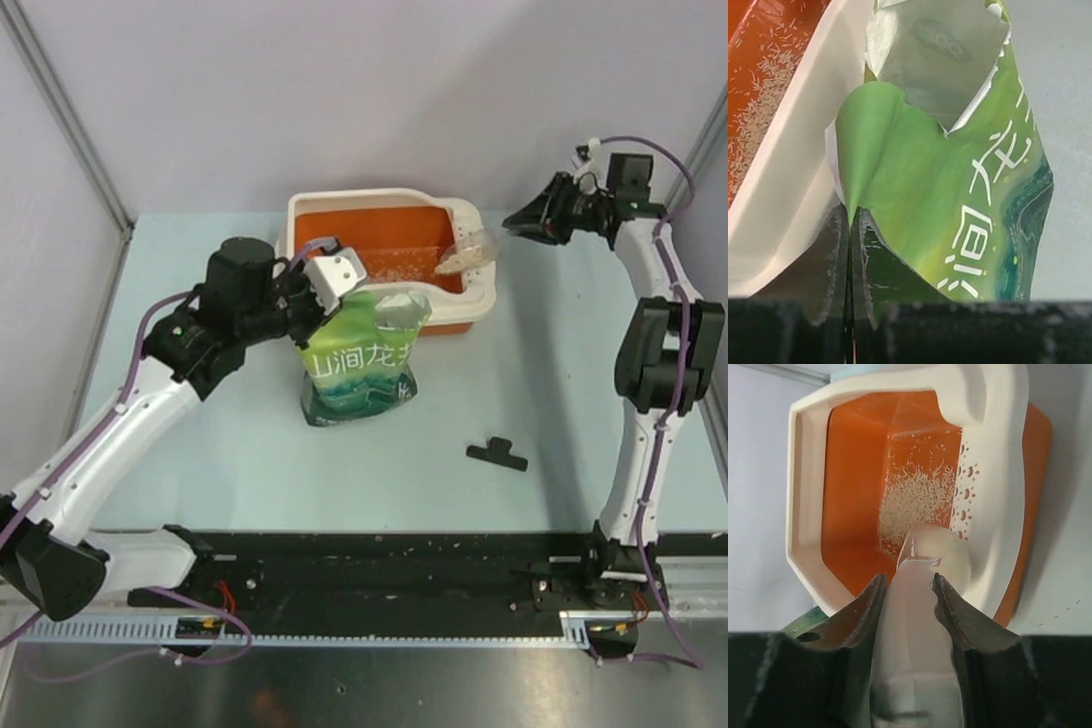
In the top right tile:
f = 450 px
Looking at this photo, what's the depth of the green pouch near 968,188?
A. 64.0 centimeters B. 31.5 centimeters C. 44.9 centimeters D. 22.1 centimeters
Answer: D
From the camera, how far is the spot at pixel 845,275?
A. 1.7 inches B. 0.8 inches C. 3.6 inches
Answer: C
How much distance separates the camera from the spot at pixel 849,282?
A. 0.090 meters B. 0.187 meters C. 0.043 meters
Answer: A
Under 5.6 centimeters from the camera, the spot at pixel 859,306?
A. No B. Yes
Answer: A
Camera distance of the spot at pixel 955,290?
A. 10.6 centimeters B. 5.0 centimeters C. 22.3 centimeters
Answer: C
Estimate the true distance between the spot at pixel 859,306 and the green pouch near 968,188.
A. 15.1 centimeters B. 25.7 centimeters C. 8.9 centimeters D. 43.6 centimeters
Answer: A
